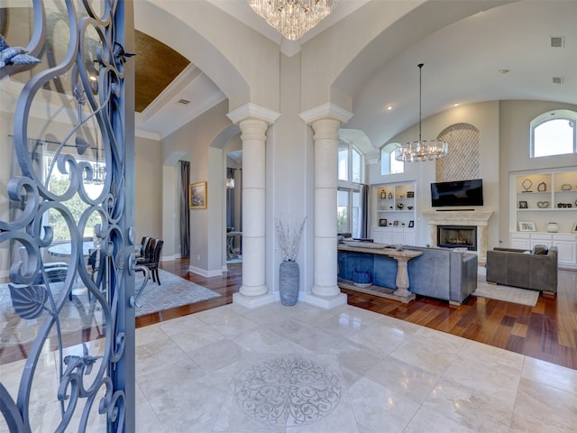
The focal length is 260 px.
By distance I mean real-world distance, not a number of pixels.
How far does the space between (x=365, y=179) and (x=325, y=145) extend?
23.8 feet

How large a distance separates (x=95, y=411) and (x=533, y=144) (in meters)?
10.5

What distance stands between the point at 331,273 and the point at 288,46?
141 inches

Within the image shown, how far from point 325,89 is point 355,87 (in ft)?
1.76

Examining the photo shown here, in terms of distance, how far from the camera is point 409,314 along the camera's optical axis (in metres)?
3.58

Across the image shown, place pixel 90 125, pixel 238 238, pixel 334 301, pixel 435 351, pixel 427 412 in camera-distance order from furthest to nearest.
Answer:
pixel 238 238, pixel 334 301, pixel 435 351, pixel 427 412, pixel 90 125

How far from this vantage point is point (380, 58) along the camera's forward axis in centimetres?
351

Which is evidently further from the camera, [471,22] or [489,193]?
[489,193]

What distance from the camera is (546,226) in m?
7.34

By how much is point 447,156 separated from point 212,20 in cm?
851

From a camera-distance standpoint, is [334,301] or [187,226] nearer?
[334,301]

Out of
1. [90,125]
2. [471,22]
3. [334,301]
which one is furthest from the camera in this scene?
[471,22]

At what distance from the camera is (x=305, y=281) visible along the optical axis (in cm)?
406

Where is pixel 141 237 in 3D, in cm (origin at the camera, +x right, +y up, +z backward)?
(-412, -59, -738)

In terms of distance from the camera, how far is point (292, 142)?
13.6 feet

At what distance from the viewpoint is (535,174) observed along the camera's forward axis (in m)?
7.47

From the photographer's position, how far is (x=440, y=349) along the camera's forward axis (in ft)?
8.59

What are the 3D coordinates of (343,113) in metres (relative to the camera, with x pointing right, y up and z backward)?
(0.80, 1.52, -3.89)

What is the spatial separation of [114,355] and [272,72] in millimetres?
4228

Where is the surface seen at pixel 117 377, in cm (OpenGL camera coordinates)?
(-64, -61, -100)

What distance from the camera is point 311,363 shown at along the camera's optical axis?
237cm

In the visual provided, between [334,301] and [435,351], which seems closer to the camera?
[435,351]

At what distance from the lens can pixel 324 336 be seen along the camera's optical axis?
2.89m
